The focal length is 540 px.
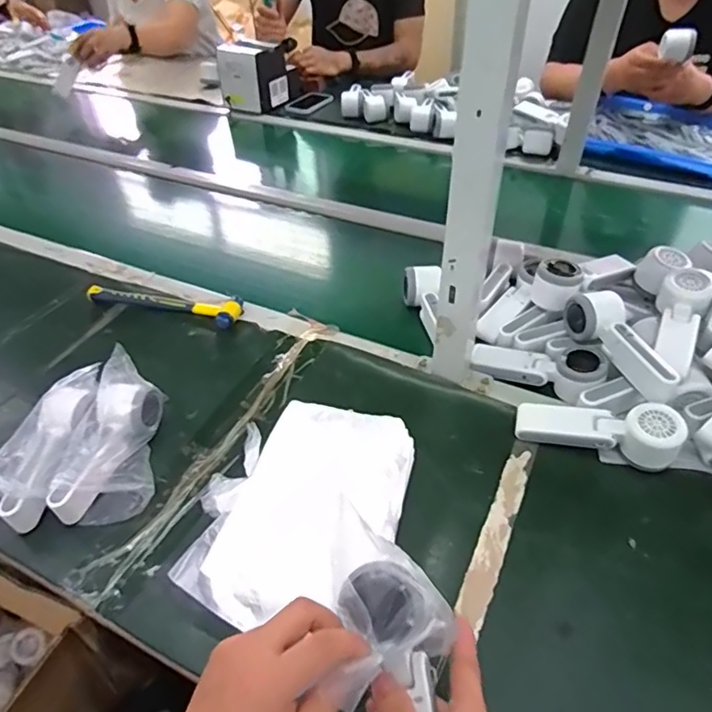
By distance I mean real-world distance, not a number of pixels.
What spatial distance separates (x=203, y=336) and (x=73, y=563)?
1.100ft

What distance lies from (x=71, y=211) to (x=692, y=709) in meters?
2.334

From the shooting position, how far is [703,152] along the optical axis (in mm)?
1132

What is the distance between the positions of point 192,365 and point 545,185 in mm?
860

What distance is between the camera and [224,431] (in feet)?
2.118

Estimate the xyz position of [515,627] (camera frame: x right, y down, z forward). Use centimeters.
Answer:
(14.2, 24.3, 48.2)

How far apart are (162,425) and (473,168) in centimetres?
45.8

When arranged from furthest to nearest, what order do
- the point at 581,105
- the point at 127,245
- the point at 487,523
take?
the point at 127,245
the point at 581,105
the point at 487,523

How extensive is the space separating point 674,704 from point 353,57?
1.607m

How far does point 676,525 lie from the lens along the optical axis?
548mm

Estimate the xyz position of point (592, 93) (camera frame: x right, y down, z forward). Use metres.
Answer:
(0.457, -0.507, 1.040)

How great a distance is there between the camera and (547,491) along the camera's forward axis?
0.576 metres

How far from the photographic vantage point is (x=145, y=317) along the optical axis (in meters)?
0.806

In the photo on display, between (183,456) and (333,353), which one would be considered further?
(333,353)

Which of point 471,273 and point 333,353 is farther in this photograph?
point 333,353

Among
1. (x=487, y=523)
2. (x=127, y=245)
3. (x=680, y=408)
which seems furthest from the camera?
(x=127, y=245)

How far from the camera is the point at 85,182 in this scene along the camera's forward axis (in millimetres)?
2000

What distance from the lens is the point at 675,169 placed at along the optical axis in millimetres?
1097

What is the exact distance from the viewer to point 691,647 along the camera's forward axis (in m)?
0.458

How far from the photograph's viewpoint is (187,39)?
68.01 inches

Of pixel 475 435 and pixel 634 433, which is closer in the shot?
pixel 634 433

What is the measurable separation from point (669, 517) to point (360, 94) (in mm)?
1198

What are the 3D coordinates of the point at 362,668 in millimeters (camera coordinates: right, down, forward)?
(4, 192, 332)
